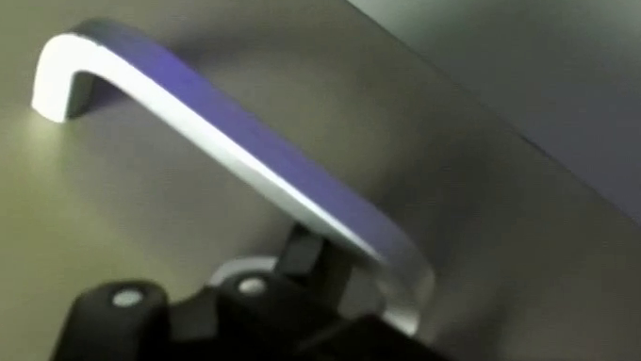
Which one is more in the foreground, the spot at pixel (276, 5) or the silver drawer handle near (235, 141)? silver drawer handle near (235, 141)
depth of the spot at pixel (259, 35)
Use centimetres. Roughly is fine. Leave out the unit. 18
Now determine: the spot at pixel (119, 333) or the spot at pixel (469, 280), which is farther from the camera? spot at pixel (469, 280)
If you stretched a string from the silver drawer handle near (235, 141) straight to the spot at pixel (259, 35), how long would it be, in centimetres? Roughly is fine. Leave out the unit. 6
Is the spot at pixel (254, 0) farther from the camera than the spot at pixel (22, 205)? yes
